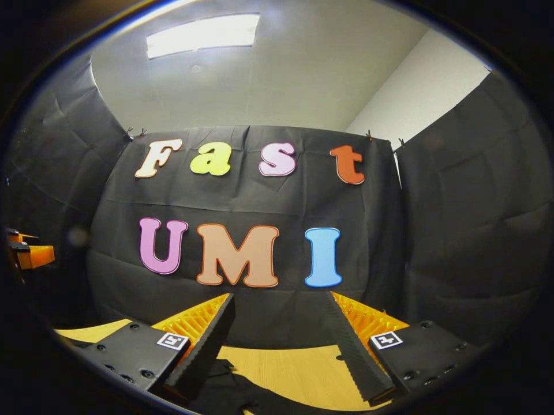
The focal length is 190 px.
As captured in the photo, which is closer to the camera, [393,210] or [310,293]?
[310,293]

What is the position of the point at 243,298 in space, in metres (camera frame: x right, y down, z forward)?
(-0.135, 0.414, 0.677)

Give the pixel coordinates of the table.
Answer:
[298,369]

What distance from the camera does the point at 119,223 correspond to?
72.1cm

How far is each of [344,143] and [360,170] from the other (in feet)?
0.734

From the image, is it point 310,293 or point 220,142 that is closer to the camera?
point 310,293

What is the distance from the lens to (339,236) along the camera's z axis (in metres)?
0.828

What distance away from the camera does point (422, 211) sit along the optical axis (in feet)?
2.676

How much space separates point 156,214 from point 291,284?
711 millimetres

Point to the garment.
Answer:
[235, 395]

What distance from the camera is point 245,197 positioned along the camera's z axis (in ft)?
2.780

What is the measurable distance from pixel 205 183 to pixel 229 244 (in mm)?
351

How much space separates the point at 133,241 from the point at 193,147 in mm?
628

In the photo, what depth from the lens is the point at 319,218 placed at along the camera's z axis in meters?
0.850

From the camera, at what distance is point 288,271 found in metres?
0.739

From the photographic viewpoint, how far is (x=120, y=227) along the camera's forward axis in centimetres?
71.6

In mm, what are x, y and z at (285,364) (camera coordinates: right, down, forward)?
(30, 622, 443)

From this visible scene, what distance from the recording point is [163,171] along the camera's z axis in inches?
33.27
